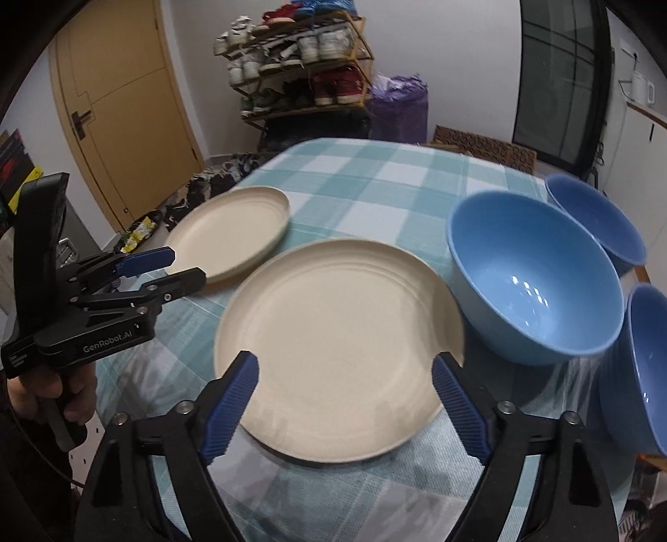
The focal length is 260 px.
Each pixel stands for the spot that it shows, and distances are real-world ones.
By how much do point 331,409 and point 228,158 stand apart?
2102 millimetres

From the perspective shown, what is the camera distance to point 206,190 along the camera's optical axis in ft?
4.440

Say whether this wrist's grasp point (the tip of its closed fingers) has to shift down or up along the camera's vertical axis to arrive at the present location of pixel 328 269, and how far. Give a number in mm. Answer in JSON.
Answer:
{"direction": "up", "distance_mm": 56}

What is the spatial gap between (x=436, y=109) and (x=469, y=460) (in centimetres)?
124.8

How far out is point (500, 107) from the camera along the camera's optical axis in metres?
0.743

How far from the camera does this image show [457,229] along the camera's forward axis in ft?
0.602

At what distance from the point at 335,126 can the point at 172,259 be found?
3.762 feet

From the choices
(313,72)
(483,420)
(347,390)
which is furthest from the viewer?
(313,72)

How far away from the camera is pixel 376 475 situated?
0.144m

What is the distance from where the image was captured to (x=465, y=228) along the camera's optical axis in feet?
0.647

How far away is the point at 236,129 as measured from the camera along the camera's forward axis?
146.6 cm

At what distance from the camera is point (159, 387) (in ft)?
0.642

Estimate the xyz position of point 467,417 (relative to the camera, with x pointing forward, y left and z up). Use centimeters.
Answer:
(7.2, -4.1, -4.4)

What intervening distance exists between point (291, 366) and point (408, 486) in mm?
132

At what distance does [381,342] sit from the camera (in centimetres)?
20.6

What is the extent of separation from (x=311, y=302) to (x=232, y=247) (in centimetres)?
15.5

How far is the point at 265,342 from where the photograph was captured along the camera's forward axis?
21.3 cm

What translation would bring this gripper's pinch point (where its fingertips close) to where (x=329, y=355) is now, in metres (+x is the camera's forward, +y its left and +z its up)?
(0.074, 0.014, -0.018)

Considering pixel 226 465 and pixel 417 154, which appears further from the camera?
pixel 417 154

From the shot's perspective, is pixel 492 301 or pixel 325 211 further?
pixel 325 211

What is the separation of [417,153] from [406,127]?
49.5cm

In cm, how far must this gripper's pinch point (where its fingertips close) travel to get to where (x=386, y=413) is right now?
7.1

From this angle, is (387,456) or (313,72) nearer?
(387,456)

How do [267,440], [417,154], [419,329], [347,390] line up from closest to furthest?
[267,440]
[347,390]
[419,329]
[417,154]

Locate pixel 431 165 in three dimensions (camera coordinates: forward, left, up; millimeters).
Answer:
(416, -159, 229)

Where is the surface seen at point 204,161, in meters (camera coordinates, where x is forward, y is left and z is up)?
(1.719, 1.189, 1.075)

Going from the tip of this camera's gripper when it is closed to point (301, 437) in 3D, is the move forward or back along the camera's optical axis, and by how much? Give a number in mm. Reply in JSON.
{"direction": "forward", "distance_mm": 28}
